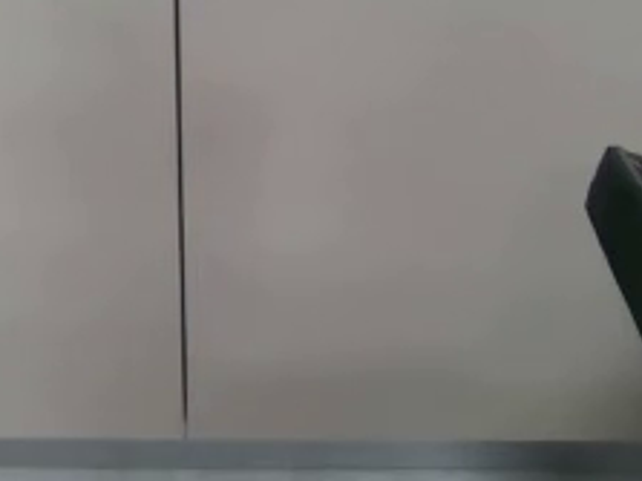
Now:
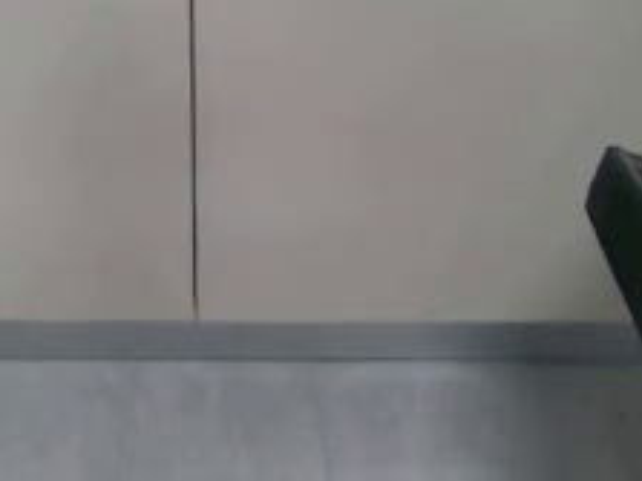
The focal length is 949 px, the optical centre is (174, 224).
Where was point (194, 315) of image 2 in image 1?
[183, 432]
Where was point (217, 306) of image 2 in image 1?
[209, 421]
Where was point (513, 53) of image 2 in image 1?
[560, 159]
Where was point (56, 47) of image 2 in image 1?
[17, 152]
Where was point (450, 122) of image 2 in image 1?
[482, 233]
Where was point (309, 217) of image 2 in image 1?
[316, 333]
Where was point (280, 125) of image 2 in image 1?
[283, 236]
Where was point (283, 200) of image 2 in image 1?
[286, 315]
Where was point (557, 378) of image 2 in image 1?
out of view
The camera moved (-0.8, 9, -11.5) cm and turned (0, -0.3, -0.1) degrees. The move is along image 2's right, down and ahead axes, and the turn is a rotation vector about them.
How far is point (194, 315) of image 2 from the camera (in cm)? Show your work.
Match in image 1: (183, 432)
Lens distortion: small
Without the rotation = (183, 432) rotated by (0, 0.3, 0.1) degrees = (188, 432)
Parallax in y = 432 − 315 = 117 px
Pixels from centre = 432 − 224 = 208 px
Depth = (focal length × move down − pixels from centre × move ahead) / parallax = (949 × 9 − 208 × (-11.5)) / 117 = (8541 − (-2392)) / 117 = 10933 / 117 = 93.4 cm
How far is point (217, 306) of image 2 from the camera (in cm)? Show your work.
Match in image 1: (209, 421)
Lens distortion: small
Without the rotation = (209, 421) rotated by (0, 0.3, 0.1) degrees = (214, 421)
Parallax in y = 421 − 306 = 115 px
Pixels from centre = 421 − 224 = 197 px
Depth = (focal length × move down − pixels from centre × move ahead) / parallax = (949 × 9 − 197 × (-11.5)) / 115 = (8541 − (-2265.5)) / 115 = 10806.5 / 115 = 94.0 cm
